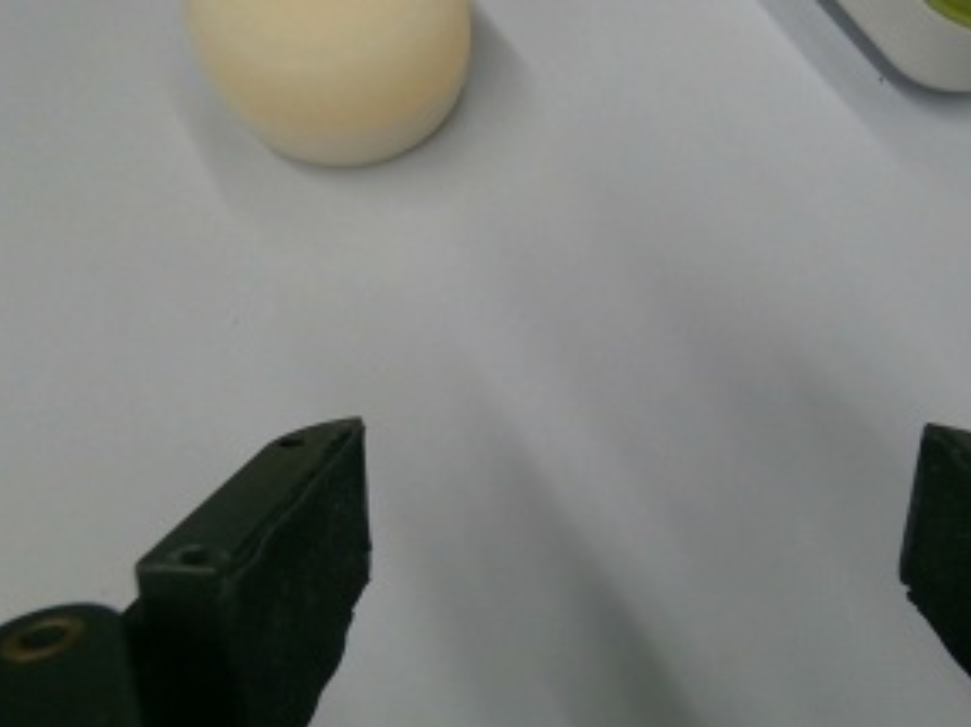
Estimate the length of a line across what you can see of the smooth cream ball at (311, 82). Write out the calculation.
True size: about 5.6 cm
Edges: (214, 82), (461, 82)
Size in pixels = 461 - 214 = 247 px
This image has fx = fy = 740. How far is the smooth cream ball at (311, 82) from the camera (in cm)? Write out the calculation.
Depth = focal length * true size / size in pixels = 740 * 5.6 / 247 = 16.8 cm
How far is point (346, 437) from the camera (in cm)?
8.9
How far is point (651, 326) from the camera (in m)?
0.176
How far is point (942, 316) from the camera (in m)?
0.177
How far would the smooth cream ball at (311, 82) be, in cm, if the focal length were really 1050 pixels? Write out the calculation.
Depth = focal length * true size / size in pixels = 1050 * 5.6 / 247 = 23.8 cm
